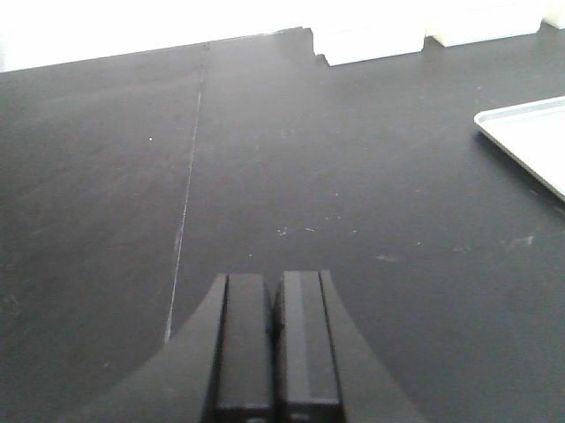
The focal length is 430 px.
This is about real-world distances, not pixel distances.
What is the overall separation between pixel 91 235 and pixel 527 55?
0.533m

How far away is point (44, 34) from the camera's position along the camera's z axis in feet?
2.401

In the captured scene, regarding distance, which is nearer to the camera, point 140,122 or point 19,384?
point 19,384

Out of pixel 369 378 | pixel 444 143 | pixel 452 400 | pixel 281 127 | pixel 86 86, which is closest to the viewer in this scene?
pixel 369 378

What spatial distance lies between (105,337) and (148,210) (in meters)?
0.130

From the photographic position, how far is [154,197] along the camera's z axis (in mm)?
397

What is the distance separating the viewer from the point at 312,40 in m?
0.689

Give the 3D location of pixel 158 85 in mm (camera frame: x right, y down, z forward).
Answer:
(-162, -154, 622)

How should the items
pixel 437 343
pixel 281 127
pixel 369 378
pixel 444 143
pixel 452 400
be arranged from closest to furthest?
pixel 369 378 < pixel 452 400 < pixel 437 343 < pixel 444 143 < pixel 281 127

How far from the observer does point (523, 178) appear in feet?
1.140

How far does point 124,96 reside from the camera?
60.4 cm

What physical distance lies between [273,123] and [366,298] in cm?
25.8

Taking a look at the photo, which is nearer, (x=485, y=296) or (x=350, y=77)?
(x=485, y=296)

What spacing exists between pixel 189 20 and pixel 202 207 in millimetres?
487

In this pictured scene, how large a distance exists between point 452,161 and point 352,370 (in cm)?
33.9

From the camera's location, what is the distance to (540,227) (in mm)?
304

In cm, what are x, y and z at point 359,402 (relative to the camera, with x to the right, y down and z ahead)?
(1.4, 3.3, 6.9)

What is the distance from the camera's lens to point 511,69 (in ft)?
1.672

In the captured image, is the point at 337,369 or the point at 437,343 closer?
the point at 337,369

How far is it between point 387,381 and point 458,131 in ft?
1.271

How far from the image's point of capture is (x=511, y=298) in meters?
0.262

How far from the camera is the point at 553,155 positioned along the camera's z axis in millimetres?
364

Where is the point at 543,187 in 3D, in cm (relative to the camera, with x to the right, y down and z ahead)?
(20.7, -0.5, 33.6)
